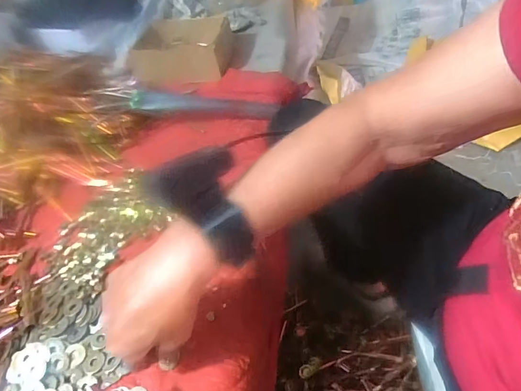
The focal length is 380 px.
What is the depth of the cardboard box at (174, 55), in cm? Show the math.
Endpoints: (127, 56), (233, 47)
Real size ≈ 21.7 cm
Apparent size = √((233 - 127)² + (56 - 47)²) = 106 px
Depth = focal length · real size / apparent size = 380 · 21.7 / 106 = 77.8 cm
